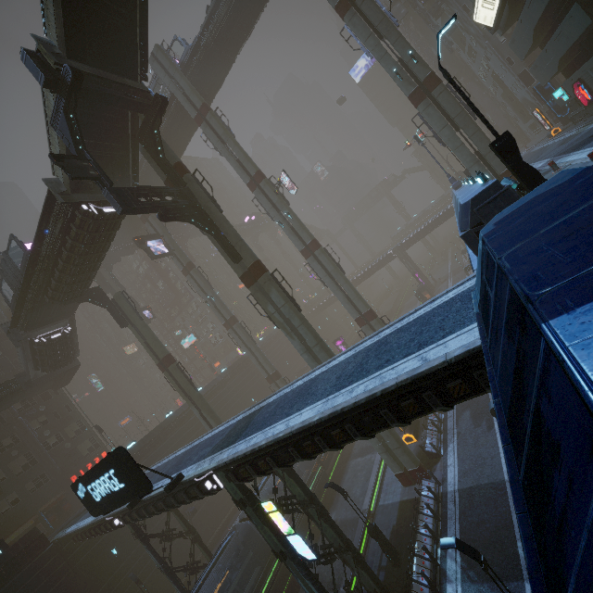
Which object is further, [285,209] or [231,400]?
[231,400]

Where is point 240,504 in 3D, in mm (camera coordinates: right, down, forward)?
(-2601, 9652, 13758)

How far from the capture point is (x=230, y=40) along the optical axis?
3120cm

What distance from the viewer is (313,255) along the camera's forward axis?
30188 mm

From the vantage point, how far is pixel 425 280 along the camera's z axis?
61906 millimetres

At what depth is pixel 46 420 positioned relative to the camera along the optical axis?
3847 cm

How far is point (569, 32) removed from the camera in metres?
19.4

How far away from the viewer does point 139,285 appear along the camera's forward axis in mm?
75312

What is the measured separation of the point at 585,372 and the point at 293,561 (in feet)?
56.0

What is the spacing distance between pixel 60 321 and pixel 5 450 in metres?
18.7

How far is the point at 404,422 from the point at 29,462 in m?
48.6

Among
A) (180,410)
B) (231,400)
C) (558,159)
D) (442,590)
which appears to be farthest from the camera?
(231,400)

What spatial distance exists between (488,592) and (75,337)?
135 ft

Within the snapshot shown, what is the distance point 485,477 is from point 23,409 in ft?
164

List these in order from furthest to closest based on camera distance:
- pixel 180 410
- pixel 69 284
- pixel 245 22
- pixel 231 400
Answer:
pixel 231 400 > pixel 180 410 > pixel 245 22 > pixel 69 284

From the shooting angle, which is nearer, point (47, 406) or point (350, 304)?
point (350, 304)

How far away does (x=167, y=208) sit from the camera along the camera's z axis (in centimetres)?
1864

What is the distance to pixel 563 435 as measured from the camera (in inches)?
43.3

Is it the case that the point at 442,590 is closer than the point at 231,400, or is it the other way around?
the point at 442,590

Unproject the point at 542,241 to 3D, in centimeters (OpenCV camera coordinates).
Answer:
(191, -43, 231)

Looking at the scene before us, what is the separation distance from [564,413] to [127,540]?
138 feet

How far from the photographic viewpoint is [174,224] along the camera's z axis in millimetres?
57188

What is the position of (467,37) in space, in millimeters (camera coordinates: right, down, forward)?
(24522, -37148, 42531)
